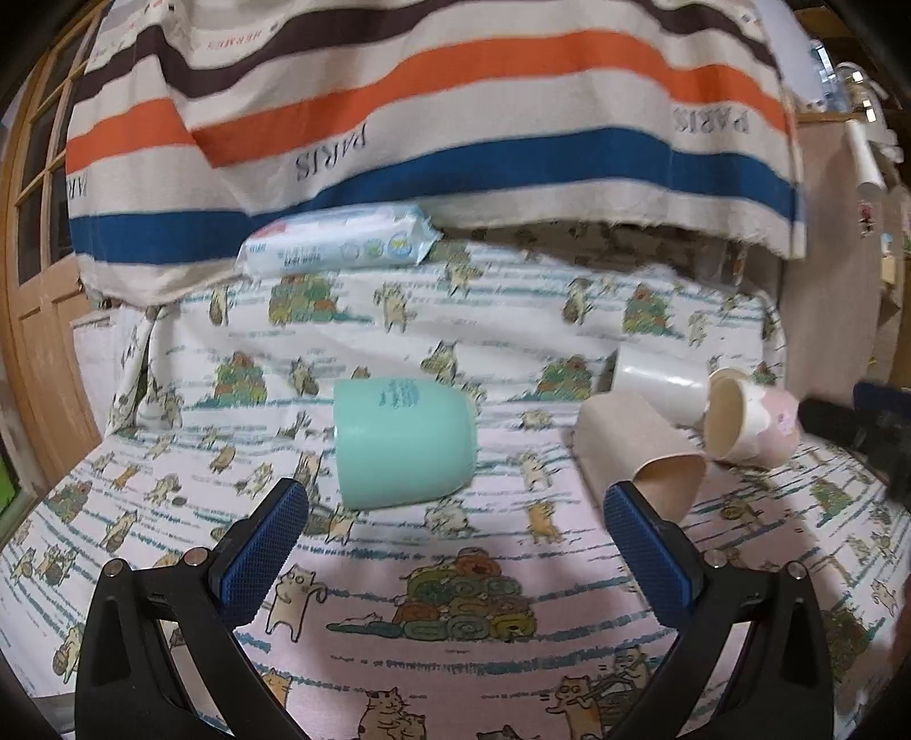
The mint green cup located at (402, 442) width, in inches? The mint green cup located at (402, 442): about 3.5 in.
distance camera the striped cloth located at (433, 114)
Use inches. Its depth is about 12.6 in.
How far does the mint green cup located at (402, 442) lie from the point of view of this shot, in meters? I'd estimate 0.204 m.
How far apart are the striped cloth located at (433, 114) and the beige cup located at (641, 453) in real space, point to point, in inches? About 15.8 in apart.
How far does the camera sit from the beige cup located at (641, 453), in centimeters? Somewhere near 19.3 cm.
